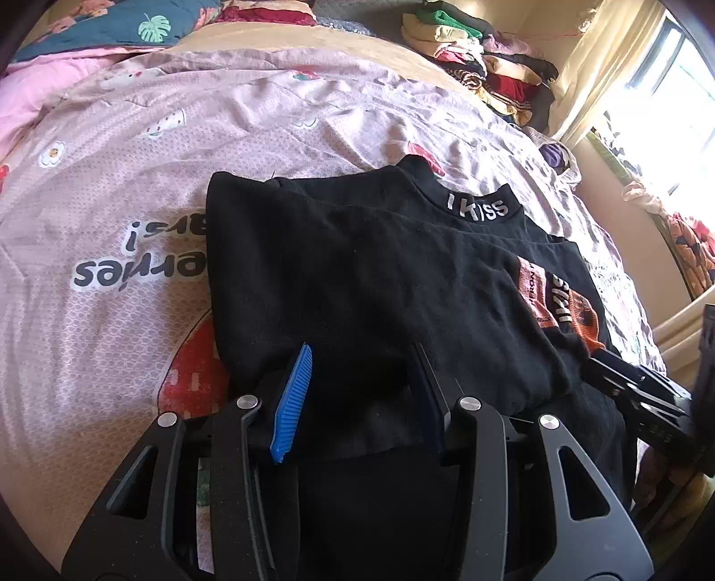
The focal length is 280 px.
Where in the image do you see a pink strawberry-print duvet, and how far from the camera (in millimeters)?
(133, 201), 141 millimeters

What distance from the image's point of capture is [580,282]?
9.74 inches

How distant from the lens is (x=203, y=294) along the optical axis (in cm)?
13.2

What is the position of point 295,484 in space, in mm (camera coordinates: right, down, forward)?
(-25, 81, 89)

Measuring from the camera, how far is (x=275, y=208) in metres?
0.14

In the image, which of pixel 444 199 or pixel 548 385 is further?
pixel 444 199

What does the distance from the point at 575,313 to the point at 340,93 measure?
1.331 feet

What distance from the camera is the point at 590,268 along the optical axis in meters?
0.32

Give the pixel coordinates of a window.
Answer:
[661,90]

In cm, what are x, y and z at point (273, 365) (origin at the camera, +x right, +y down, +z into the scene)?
(-3.4, 3.3, 10.6)

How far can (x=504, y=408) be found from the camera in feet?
0.44

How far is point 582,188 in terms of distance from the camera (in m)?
1.25

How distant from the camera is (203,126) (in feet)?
0.66

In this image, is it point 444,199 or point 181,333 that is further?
point 444,199

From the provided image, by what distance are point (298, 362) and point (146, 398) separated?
0.271 feet

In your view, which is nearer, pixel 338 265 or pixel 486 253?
pixel 338 265

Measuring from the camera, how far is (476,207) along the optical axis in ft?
0.78

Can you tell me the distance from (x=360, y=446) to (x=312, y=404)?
0.091 ft

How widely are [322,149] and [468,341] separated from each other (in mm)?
202
